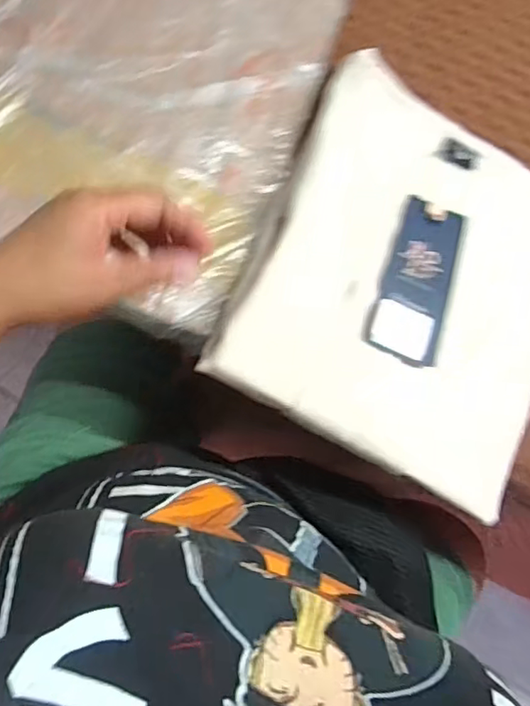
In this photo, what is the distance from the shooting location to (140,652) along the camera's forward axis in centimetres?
18.6

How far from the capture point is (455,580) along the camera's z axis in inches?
24.24

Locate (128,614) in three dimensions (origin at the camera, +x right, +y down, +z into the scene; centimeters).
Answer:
(-5.1, 9.4, 19.5)

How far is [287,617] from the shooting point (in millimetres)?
232

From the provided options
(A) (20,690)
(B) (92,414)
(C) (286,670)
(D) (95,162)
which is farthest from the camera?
(B) (92,414)

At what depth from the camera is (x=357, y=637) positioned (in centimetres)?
23.7

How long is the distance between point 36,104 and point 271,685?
38.4cm

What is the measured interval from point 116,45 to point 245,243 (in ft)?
0.590

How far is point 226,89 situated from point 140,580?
369 mm

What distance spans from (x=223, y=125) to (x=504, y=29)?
25.3cm

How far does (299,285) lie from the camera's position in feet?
1.239

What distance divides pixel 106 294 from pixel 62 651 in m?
0.170

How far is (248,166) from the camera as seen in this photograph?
0.426 m

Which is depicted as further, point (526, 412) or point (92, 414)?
point (92, 414)

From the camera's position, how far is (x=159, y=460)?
0.411 m

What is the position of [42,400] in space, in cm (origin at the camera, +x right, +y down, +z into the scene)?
(-21.9, 4.7, 51.0)

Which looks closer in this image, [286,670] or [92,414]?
[286,670]

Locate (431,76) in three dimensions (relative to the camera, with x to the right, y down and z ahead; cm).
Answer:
(12.1, -21.8, 48.8)

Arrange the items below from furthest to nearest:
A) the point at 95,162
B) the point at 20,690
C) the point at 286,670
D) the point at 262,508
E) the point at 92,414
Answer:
the point at 92,414, the point at 95,162, the point at 262,508, the point at 286,670, the point at 20,690

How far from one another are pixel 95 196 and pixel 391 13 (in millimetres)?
333

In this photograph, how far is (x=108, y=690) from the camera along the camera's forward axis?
173 mm

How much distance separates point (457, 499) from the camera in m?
0.393
